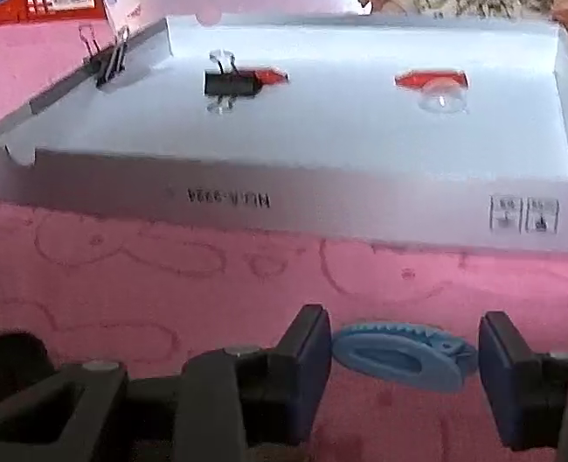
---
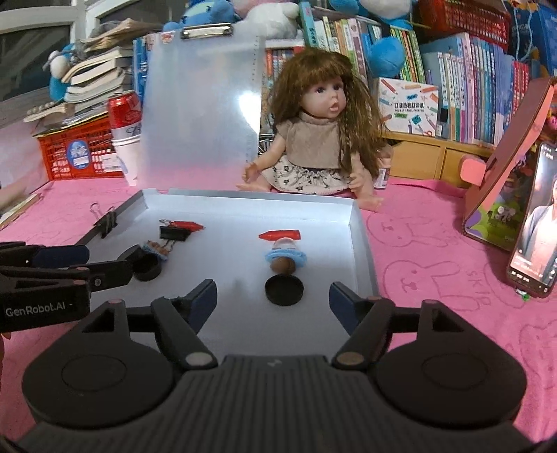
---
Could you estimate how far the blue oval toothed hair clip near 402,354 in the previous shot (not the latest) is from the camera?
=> 14.7cm.
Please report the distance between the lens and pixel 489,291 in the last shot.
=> 20.1cm.
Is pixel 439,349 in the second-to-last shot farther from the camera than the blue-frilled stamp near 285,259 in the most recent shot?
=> No.
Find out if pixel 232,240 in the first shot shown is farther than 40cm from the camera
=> No.
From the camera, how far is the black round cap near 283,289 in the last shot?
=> 21.9cm.
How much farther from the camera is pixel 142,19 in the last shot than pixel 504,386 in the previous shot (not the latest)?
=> 44.3cm.
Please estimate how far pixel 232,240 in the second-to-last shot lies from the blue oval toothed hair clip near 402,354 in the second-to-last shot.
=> 14.3cm.
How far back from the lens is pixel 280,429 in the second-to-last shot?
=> 9.6cm.
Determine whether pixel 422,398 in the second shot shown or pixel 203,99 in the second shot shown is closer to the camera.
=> Pixel 422,398 in the second shot shown.
